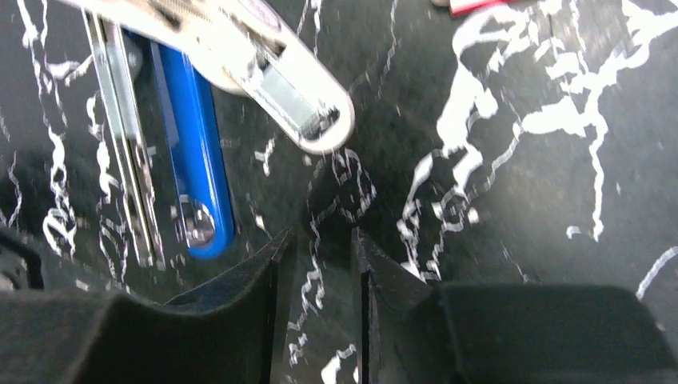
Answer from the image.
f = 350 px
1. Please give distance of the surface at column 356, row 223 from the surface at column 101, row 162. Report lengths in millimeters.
147 mm.
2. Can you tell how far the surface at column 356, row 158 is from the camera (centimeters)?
14.3 cm.
